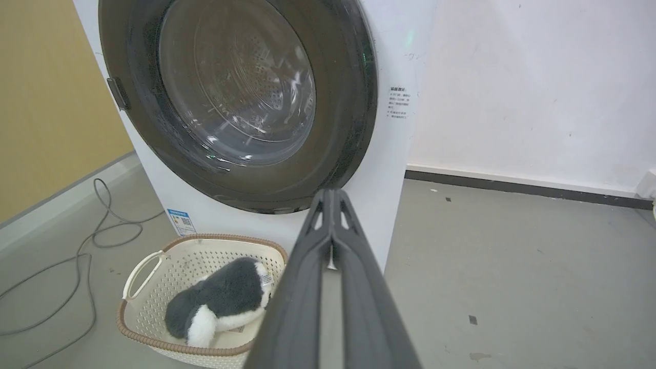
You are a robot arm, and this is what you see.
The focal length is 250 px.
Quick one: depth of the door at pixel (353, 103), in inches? 13.7 in
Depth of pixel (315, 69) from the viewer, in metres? 0.356 m
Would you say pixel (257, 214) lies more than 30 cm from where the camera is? yes
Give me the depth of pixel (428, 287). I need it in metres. 0.638 m
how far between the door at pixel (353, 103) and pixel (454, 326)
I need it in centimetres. 54.7 cm
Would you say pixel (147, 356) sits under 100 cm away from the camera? yes
